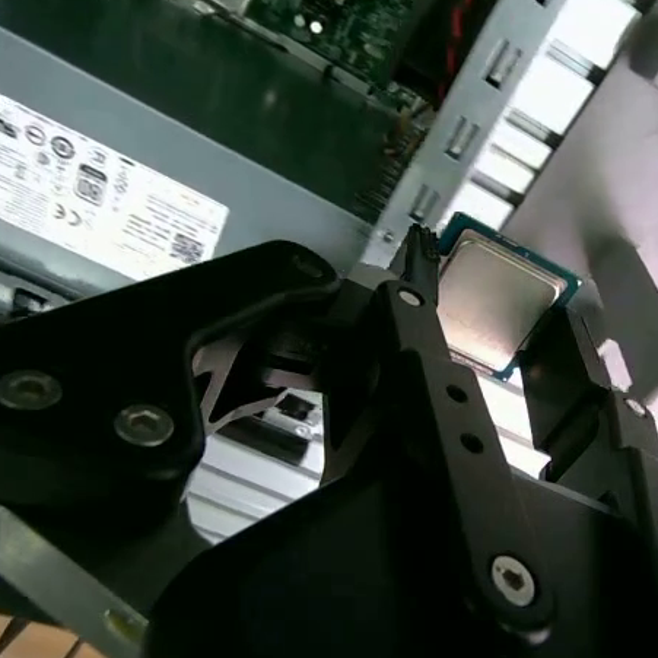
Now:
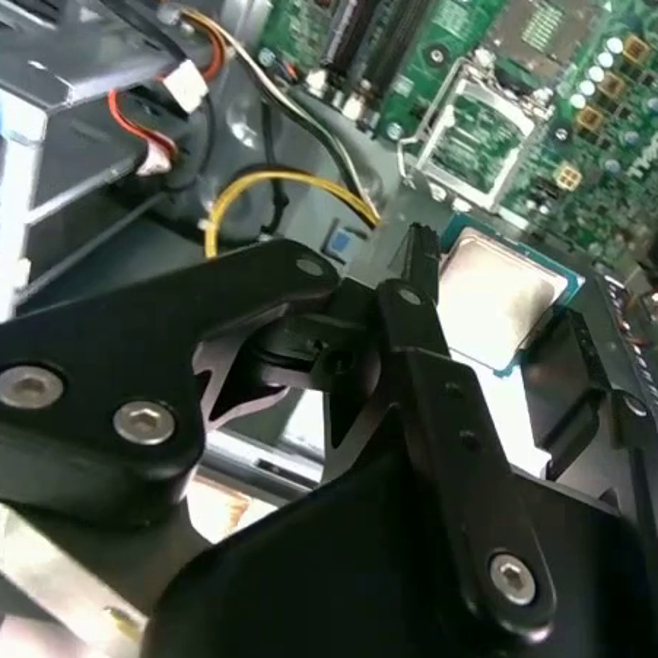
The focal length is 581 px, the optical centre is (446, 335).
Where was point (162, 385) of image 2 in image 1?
on the gripper
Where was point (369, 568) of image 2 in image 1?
on the gripper
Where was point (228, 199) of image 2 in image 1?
out of view
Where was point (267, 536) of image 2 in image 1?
on the gripper
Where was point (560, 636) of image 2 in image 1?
on the gripper
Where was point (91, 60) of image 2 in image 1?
out of view
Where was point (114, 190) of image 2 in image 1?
out of view
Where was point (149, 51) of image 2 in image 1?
out of view
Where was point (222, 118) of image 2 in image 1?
out of view
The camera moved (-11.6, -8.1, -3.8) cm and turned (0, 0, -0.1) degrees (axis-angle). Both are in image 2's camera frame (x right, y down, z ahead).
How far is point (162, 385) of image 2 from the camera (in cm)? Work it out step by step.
In image 1: it moves with the camera, so can't triangulate
Depth by eye ~ 7.1 cm
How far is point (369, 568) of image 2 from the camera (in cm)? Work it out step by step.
In image 1: it moves with the camera, so can't triangulate
Depth by eye ~ 6.5 cm
